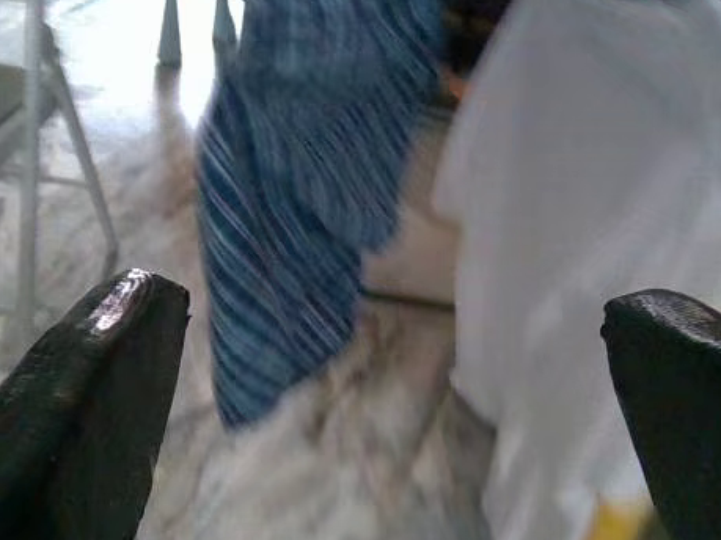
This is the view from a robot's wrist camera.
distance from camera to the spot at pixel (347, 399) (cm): 101.7
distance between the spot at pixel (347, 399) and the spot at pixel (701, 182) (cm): 68.7
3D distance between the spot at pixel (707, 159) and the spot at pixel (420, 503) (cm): 64.4
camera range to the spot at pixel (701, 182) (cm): 43.6
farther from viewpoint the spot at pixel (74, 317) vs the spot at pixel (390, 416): spot at pixel (390, 416)
